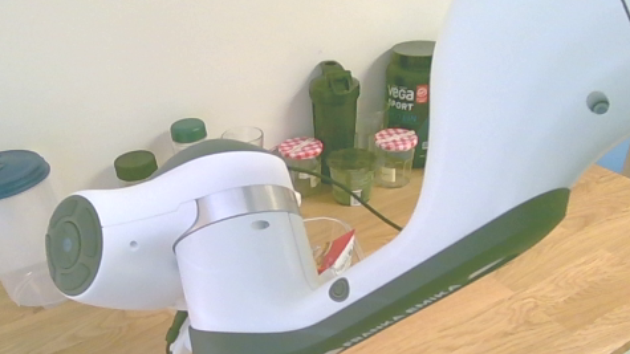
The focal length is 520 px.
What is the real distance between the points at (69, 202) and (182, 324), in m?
0.184
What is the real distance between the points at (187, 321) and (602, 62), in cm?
40.8
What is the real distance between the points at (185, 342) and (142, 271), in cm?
17.7
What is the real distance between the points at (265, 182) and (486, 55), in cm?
16.9
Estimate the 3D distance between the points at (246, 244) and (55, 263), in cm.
13.9
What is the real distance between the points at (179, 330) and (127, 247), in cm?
18.4
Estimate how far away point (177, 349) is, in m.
0.524
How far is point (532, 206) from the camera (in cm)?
24.2
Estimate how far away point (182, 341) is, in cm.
52.2
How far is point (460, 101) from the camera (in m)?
0.240
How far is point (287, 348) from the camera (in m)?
0.317
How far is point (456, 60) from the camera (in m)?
0.239
